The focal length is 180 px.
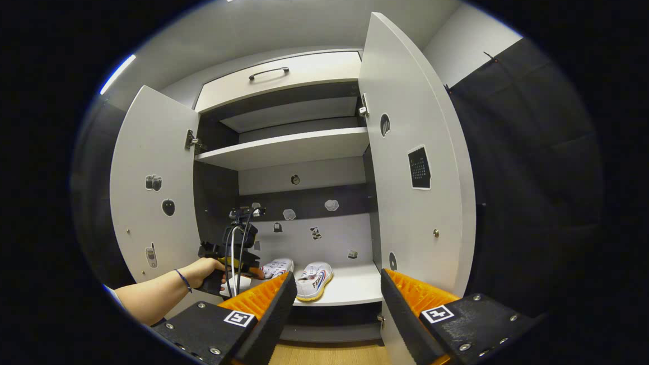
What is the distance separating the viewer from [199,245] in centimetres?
37.3

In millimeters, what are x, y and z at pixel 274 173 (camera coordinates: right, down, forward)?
(-188, -38, 654)

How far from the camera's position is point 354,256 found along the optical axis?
1.947 feet

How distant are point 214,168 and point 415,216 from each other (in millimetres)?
598

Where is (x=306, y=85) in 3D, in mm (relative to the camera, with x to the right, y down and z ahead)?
(-53, -302, 425)

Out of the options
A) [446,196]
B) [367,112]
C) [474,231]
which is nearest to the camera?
[474,231]

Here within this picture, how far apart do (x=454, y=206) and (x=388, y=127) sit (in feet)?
0.571

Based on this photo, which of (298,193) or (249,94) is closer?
(249,94)

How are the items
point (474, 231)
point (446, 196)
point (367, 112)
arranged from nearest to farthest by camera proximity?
point (474, 231)
point (446, 196)
point (367, 112)

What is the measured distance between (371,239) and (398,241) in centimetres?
39.5

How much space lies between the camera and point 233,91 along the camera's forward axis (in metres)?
0.431

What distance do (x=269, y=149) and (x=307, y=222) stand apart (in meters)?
0.320

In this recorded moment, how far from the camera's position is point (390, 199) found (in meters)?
0.264

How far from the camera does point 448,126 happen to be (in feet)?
0.338

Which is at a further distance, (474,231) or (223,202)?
(223,202)

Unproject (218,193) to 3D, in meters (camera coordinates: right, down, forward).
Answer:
(-0.361, 0.038, 0.528)

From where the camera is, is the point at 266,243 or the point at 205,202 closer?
the point at 205,202

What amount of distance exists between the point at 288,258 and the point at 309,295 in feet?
0.910

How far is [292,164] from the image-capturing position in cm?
65.3

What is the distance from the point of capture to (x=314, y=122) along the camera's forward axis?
2.198 feet

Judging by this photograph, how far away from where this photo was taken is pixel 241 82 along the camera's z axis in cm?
43.4

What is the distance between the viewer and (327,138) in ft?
1.393

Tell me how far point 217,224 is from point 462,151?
62.1 cm
